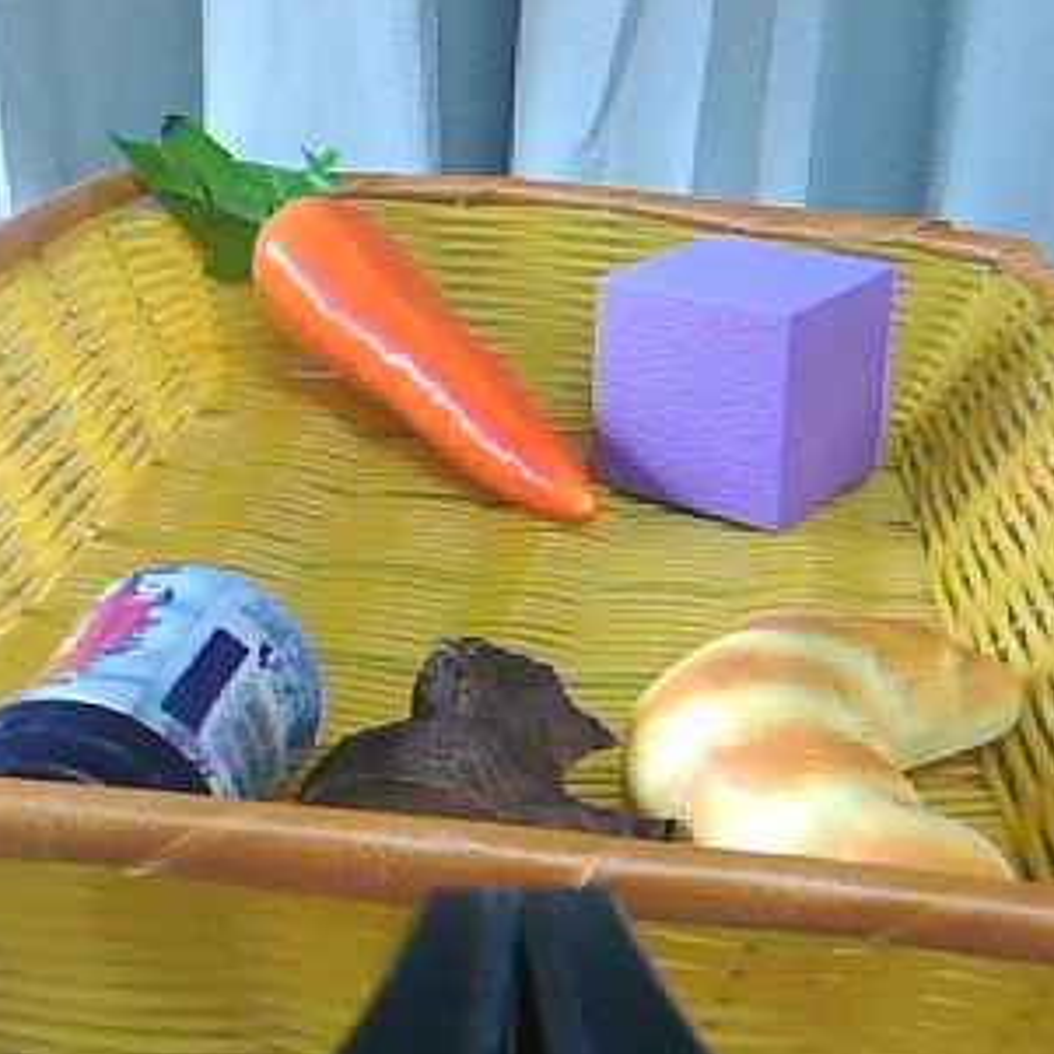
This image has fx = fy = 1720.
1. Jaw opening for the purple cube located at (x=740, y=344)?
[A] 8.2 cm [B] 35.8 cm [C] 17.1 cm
A
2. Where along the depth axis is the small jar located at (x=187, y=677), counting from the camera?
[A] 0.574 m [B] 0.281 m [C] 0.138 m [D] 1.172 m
B
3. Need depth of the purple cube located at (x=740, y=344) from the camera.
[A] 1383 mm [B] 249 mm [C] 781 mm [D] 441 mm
D
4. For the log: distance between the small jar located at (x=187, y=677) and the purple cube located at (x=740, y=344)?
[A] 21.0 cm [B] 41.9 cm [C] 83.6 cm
A
